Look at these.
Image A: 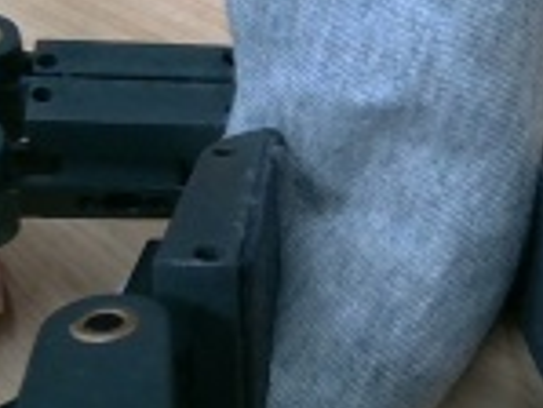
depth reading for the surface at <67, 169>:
11.4 cm
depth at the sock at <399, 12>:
8.3 cm
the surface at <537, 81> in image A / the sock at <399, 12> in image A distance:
1.8 cm
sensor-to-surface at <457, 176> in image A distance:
8.5 cm
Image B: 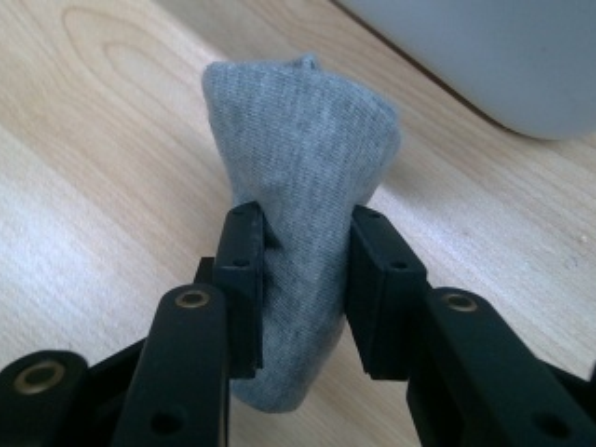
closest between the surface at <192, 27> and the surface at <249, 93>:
The surface at <249, 93>
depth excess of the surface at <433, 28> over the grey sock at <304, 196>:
4.2 cm
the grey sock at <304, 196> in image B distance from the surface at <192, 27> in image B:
9.8 cm
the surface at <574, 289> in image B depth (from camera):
14.4 cm
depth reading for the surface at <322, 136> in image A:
8.9 cm
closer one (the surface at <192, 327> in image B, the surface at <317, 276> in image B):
The surface at <192, 327> in image B
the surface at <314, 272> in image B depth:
9.0 cm
